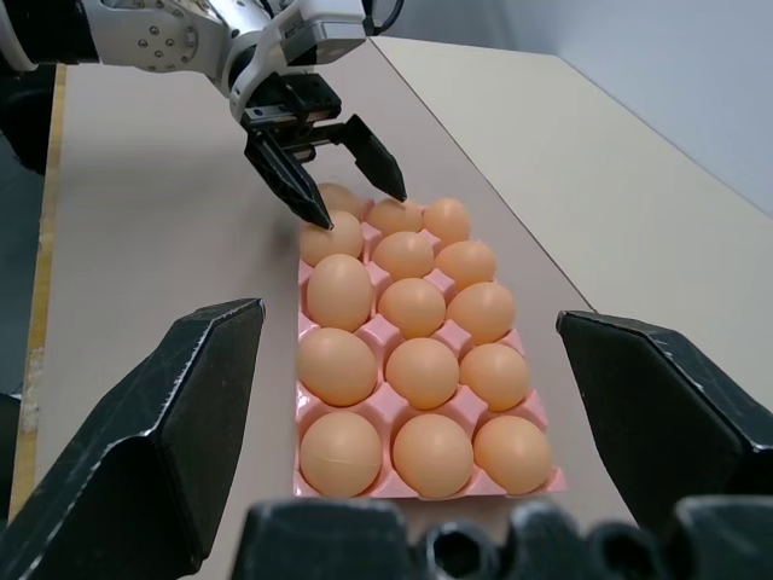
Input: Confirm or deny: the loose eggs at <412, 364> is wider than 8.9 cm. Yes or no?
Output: no
